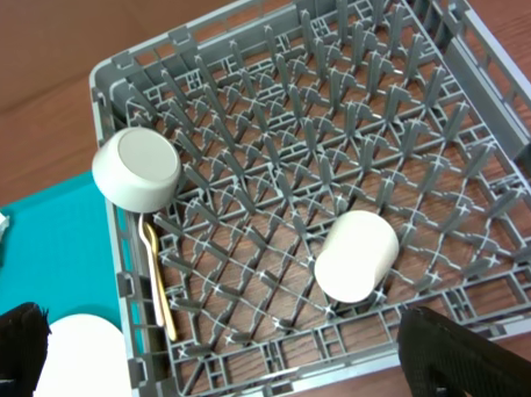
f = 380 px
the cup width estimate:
0.068 m
